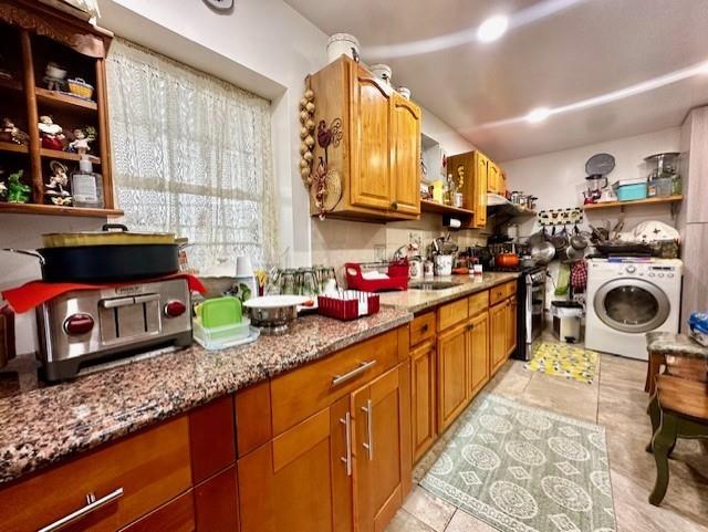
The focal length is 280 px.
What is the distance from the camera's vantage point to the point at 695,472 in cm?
140

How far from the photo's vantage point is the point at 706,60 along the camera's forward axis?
197 centimetres

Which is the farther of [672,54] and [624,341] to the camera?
[624,341]

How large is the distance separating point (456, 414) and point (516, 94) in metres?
2.52

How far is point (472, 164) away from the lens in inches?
111

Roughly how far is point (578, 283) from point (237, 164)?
4054mm

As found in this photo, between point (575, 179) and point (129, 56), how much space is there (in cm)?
463

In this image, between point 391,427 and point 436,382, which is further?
point 436,382

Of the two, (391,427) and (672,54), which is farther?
(672,54)

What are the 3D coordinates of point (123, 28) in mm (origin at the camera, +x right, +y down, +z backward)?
(-867, -894, -1060)

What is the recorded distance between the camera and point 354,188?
1.45 m

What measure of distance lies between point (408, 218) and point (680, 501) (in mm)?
1875

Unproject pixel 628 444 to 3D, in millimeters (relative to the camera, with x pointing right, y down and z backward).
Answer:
(1576, 1021, -1617)

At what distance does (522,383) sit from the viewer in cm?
235

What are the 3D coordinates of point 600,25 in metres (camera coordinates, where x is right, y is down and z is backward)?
(1.43, -1.39, -1.64)

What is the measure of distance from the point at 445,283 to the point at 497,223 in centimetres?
271

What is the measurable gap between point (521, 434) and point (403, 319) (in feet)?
4.18

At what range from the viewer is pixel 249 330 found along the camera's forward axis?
952 mm

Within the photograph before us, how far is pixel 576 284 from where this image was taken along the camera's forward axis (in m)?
3.54

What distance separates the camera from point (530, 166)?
160 inches

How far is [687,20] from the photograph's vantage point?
1604 millimetres

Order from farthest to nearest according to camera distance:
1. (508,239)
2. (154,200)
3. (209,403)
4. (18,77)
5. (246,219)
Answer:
1. (508,239)
2. (246,219)
3. (154,200)
4. (18,77)
5. (209,403)

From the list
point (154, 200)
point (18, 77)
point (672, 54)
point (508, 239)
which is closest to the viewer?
point (18, 77)
